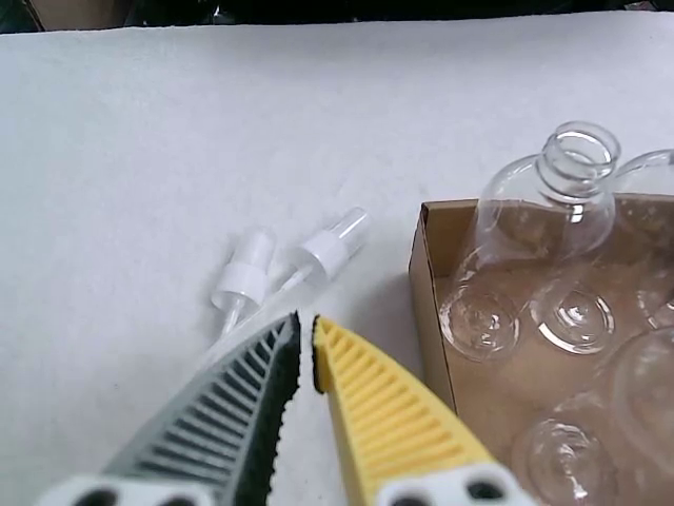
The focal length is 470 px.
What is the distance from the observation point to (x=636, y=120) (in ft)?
1.097

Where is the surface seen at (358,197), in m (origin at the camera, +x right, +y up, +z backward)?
(0.012, 0.034, -0.283)

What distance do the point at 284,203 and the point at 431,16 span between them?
30.2 centimetres

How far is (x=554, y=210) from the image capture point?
0.531 feet

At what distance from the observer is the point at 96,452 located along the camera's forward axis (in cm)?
19.4

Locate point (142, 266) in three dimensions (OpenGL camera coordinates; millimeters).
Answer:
(-103, -6, -251)

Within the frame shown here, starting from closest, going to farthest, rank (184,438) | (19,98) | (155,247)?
(184,438) → (155,247) → (19,98)

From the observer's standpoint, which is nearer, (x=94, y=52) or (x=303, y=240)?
(x=303, y=240)

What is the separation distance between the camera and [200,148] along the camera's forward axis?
30.8 cm

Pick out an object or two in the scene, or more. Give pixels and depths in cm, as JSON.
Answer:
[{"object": "box", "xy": [431, 286], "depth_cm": 18.8}]

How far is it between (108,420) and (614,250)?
244 millimetres

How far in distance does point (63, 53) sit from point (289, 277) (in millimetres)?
279

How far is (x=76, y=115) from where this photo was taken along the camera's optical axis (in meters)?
0.325

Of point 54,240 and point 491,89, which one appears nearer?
point 54,240

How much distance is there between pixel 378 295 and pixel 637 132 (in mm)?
228

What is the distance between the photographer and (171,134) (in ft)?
1.038

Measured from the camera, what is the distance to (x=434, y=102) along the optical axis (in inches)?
13.50

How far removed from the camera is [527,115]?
33.6 cm
